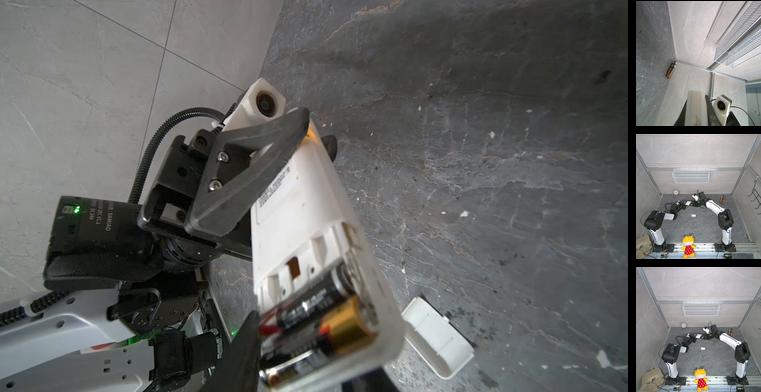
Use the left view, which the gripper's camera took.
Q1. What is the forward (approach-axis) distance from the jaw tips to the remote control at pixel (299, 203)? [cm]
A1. About 1.8 centimeters.

